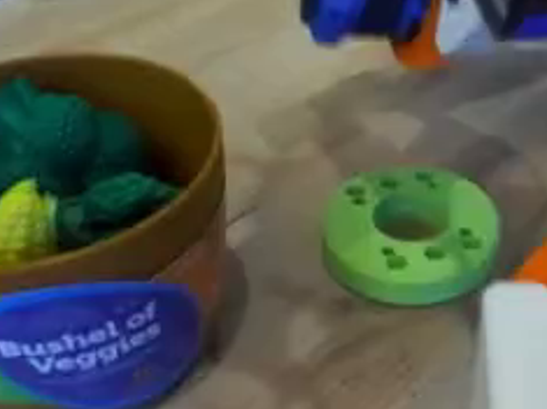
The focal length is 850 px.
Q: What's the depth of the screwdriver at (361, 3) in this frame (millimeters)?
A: 447 mm
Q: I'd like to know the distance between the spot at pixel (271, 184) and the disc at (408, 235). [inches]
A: 3.5 in
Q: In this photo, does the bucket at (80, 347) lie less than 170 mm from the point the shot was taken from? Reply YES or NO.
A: NO
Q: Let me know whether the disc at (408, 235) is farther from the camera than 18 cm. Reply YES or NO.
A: YES
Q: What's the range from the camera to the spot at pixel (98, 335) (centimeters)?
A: 31.4 cm
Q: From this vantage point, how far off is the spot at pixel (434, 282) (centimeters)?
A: 38.0 cm
